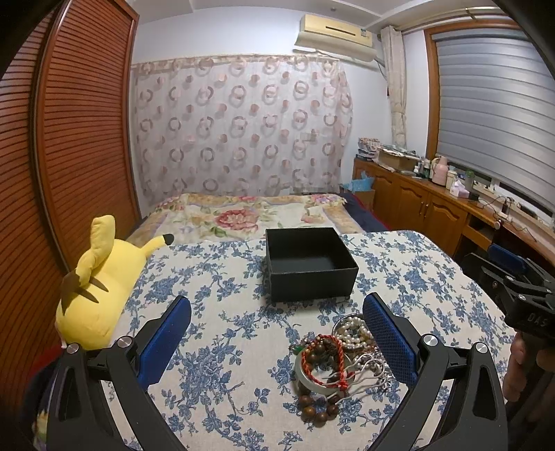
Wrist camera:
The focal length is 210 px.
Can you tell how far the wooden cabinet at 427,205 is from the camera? 129.6 centimeters
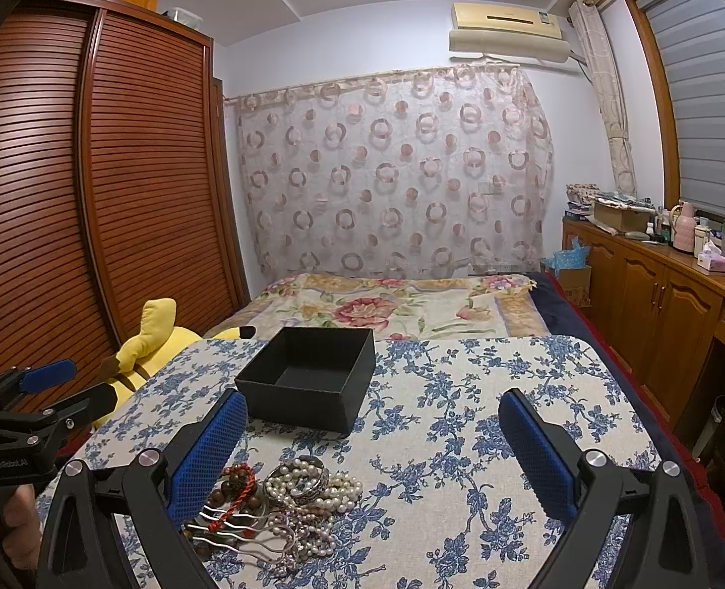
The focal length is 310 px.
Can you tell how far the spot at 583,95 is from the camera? 150.7 centimeters
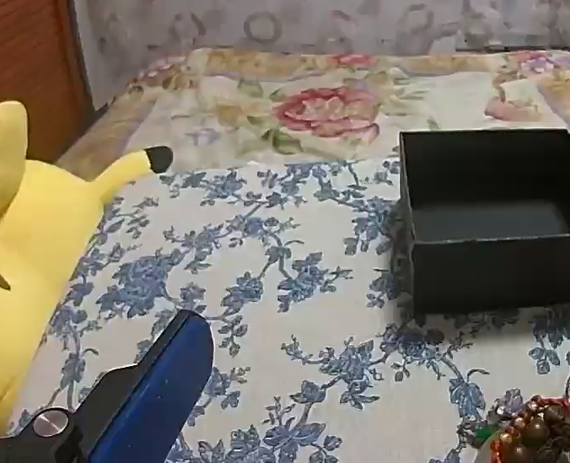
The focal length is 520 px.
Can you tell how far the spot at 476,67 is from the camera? 133.8 centimeters
